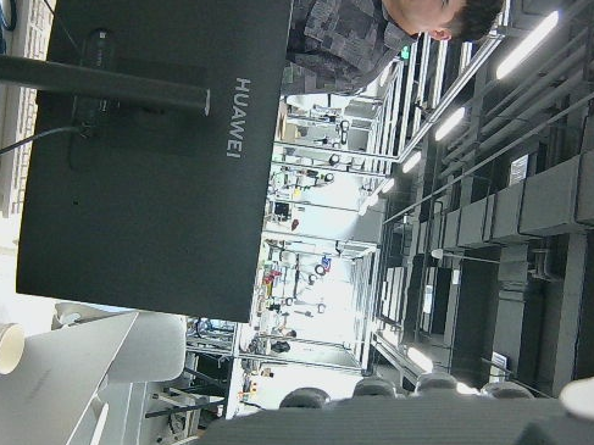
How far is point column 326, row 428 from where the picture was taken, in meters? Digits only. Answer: 0.099
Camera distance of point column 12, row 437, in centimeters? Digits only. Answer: 78.3
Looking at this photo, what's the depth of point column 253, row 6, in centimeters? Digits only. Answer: 74.8
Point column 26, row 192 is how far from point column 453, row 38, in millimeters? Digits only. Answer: 1084
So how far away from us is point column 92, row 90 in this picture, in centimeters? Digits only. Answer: 68.3
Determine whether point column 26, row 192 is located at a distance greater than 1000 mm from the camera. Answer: no
